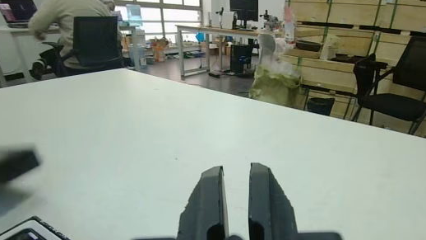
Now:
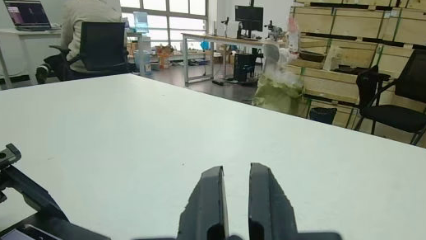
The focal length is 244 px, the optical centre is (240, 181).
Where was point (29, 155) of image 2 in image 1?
hidden
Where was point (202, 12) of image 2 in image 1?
[196, 3]
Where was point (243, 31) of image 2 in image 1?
[238, 22]
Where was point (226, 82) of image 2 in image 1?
[223, 74]
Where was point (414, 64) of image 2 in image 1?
[411, 51]
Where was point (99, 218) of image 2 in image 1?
[96, 217]
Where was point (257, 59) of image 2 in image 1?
[254, 50]
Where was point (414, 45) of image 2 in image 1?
[411, 32]
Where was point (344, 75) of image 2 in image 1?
[341, 64]
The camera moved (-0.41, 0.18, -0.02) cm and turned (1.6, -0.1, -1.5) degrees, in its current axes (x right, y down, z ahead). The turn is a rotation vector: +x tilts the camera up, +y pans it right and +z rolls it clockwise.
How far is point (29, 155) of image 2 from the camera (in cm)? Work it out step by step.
Same point in image 1: hidden, so can't triangulate
Estimated depth: about 35.3 cm
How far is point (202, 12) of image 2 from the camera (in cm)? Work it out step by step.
Same point in image 1: (196, 3)
Lens distortion: small
Without the rotation = (196, 3) rotated by (-1.6, 0.1, 1.5) degrees = (202, 12)
Shift in x = 202 - 202 = 0 px, too small to triangulate
Estimated depth: about 498.9 cm
